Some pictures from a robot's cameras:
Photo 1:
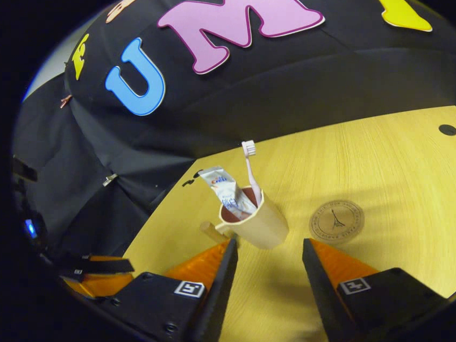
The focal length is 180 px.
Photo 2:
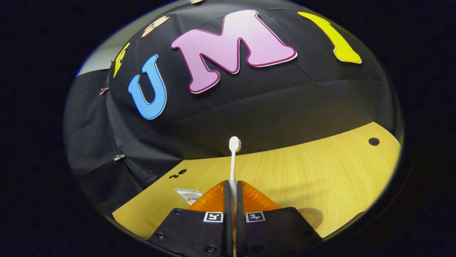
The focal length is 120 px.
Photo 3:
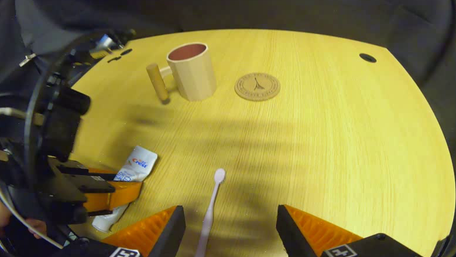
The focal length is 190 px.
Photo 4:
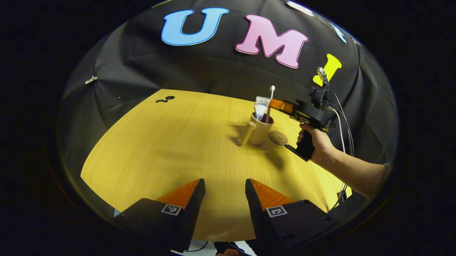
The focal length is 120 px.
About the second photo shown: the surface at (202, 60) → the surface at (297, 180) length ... 0.475 m.
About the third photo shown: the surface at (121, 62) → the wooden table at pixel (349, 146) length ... 0.701 m.
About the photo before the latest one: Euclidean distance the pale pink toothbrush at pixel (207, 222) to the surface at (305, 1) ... 0.657 m.
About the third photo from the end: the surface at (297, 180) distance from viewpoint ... 0.225 m.
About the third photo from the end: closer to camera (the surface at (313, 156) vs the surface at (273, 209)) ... The surface at (273, 209).
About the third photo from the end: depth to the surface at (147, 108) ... 0.455 m.
